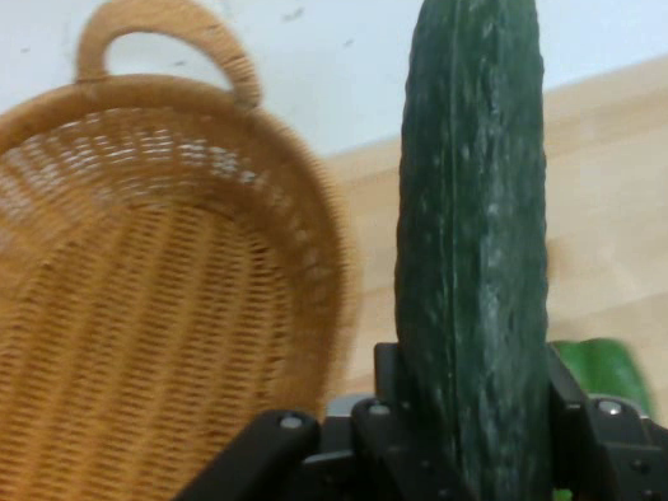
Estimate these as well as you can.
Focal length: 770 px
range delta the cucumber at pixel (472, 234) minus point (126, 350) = -301 mm.
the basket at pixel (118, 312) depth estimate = 458 mm.
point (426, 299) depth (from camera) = 150 mm.
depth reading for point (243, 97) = 400 mm.
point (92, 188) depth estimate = 478 mm.
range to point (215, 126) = 437 mm.
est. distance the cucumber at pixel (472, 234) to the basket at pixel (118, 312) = 349 mm.
